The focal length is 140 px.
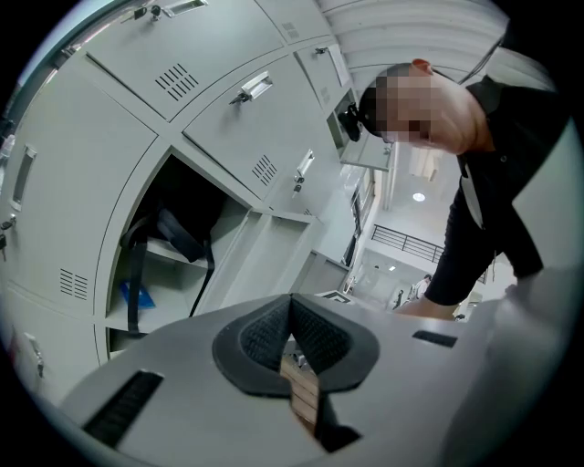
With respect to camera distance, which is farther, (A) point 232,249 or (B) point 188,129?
(A) point 232,249

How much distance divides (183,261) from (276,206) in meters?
0.315

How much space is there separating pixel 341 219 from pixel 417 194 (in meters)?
5.631

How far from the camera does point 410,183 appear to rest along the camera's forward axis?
3870 millimetres

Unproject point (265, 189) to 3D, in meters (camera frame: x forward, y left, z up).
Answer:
(0.384, 0.072, 0.121)

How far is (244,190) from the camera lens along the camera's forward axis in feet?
1.092

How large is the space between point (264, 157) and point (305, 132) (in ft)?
0.674

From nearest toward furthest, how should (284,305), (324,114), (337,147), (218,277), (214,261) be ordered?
(284,305), (218,277), (214,261), (324,114), (337,147)

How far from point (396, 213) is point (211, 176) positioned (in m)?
6.887

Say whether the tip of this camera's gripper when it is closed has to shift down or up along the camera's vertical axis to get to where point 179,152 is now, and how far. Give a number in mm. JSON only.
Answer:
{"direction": "up", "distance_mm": 204}

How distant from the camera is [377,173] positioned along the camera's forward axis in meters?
4.203

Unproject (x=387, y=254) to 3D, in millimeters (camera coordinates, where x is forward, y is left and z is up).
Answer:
(5000, -4008, -1000)

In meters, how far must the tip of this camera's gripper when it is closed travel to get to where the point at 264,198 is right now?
0.328

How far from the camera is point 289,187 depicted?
453mm

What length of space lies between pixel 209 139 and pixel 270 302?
31.2 cm

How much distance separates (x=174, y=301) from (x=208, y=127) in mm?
572

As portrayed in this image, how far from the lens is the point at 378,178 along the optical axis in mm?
4348

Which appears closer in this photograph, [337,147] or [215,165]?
[215,165]

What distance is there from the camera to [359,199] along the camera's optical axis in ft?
12.051

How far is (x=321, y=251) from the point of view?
28.48 inches

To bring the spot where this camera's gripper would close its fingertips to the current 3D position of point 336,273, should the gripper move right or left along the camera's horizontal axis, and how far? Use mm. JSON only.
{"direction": "right", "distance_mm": 184}

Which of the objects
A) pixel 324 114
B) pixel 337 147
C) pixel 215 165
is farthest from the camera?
pixel 337 147

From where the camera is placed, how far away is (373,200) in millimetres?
5279

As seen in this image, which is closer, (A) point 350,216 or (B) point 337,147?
(B) point 337,147

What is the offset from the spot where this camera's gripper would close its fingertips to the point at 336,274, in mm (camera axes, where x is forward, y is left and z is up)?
(442, -184, -129)

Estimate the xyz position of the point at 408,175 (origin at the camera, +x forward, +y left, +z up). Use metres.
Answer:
(3.665, -4.002, 1.893)

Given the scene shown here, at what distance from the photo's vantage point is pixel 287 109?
334mm
